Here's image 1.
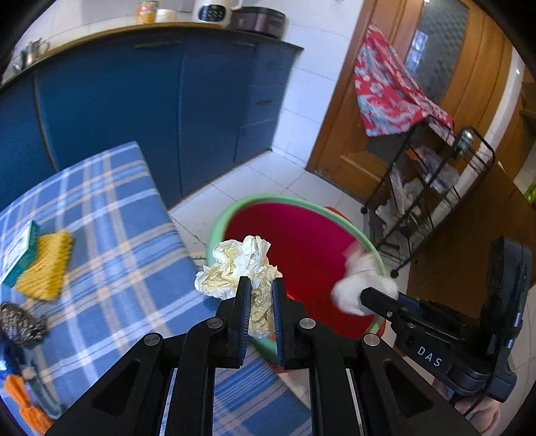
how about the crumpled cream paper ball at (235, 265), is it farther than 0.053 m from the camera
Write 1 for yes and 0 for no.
1
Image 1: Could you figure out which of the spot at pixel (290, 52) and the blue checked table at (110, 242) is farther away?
The spot at pixel (290, 52)
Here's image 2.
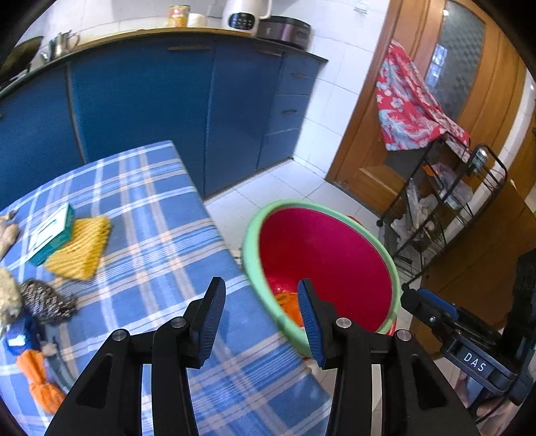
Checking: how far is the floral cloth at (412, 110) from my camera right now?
About 0.700 m
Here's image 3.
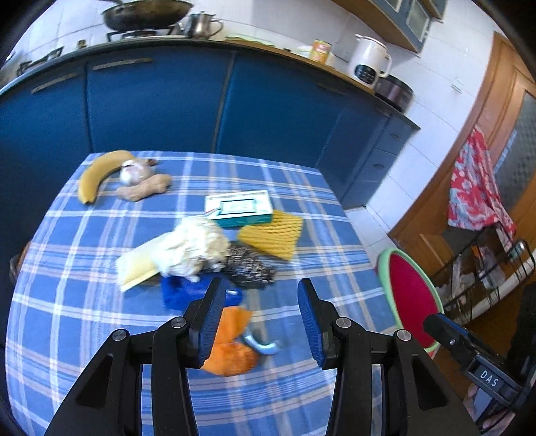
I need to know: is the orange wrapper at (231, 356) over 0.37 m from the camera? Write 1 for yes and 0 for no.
0
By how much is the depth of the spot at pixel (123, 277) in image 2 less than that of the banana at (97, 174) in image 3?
0.082 m
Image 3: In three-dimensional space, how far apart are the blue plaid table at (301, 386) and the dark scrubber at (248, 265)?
About 0.145 m
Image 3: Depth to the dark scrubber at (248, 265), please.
About 0.215 m
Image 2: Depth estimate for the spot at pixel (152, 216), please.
About 0.229 m
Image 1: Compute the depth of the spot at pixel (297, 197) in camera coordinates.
About 1.167 m
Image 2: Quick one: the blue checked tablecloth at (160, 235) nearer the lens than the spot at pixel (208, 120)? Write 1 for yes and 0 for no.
1
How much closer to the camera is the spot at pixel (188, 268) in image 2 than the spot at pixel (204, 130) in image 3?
0.339 m
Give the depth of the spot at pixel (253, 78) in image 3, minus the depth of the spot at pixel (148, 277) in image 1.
0.296 m
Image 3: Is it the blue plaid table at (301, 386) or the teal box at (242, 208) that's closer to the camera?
The blue plaid table
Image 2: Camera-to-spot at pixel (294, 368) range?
About 0.152 m
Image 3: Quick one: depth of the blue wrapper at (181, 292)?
About 0.169 m
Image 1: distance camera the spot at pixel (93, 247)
About 0.170 m
